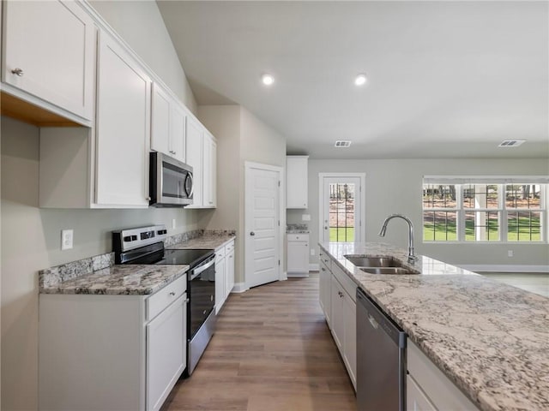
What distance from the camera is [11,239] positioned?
4.00ft

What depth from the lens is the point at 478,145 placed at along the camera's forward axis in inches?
197

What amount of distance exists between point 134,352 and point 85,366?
0.27 m

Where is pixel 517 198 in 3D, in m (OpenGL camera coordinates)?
(5.39, 0.16, -5.56)

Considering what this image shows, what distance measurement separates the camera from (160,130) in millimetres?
2104

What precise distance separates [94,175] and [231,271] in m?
2.54

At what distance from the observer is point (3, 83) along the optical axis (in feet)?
2.98

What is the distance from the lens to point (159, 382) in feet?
4.95

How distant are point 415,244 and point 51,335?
609 cm

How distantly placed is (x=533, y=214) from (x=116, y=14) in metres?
8.01

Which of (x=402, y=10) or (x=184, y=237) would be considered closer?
(x=402, y=10)

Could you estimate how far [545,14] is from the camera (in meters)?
2.47

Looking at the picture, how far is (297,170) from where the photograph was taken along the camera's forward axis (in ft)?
16.6

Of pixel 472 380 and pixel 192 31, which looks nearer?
pixel 472 380

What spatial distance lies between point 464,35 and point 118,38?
3327mm

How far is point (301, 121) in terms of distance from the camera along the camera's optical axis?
426 centimetres

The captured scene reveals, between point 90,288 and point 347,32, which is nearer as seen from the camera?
point 90,288

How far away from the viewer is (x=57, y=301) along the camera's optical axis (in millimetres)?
1346

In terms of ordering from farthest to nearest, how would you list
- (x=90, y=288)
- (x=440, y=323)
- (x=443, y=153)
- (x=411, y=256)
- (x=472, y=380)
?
1. (x=443, y=153)
2. (x=411, y=256)
3. (x=90, y=288)
4. (x=440, y=323)
5. (x=472, y=380)

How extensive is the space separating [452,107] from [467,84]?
0.52 meters

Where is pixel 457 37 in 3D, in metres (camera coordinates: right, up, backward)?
(1.99, 1.83, -2.73)

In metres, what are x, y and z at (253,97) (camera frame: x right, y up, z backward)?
(-0.32, 1.65, -3.80)

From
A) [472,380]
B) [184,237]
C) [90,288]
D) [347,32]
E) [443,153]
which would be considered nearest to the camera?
[472,380]
